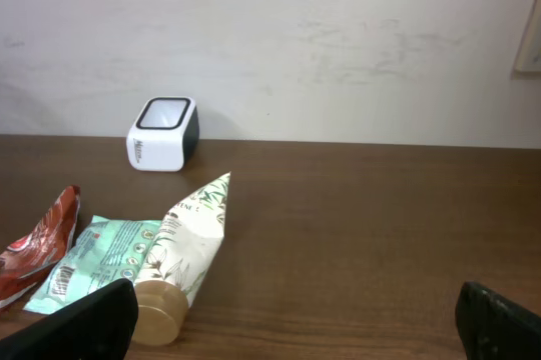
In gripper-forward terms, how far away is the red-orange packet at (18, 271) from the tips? That'd be 16.6 centimetres.
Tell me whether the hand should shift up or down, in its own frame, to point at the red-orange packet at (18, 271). Go down.
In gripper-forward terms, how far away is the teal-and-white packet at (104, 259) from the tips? That'd be 16.7 centimetres.
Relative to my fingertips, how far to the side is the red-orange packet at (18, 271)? I'd say 26.1 centimetres left.
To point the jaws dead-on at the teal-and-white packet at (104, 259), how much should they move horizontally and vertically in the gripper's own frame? Move 17.7 centimetres left and 12.1 centimetres down.
